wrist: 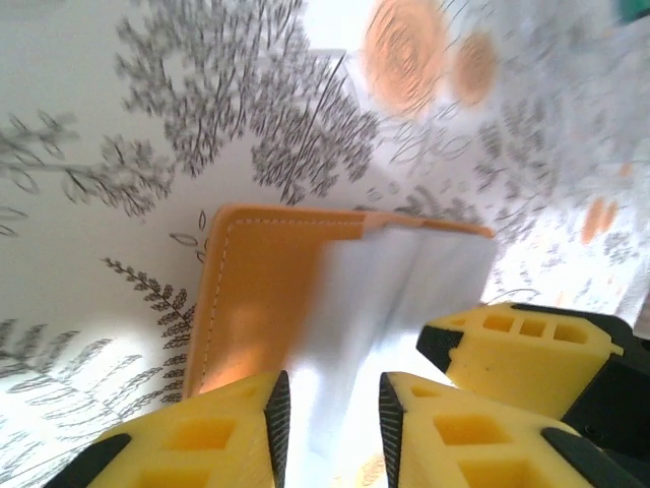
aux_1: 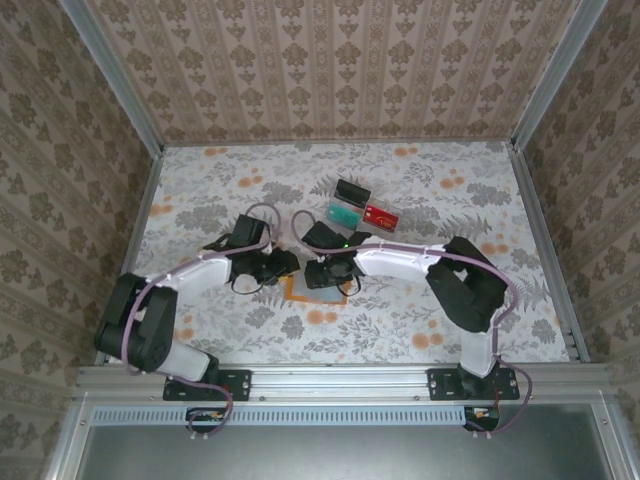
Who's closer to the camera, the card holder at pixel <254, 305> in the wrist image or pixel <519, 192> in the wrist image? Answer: card holder at pixel <254, 305> in the wrist image
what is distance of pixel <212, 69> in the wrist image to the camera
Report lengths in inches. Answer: 3.8
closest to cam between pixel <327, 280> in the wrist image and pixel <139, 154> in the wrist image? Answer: pixel <139, 154> in the wrist image
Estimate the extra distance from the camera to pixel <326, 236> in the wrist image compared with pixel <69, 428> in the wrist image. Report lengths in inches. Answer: 1.4
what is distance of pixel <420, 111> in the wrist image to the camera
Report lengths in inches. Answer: 5.8
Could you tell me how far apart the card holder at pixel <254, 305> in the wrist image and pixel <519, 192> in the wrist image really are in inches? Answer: 6.6
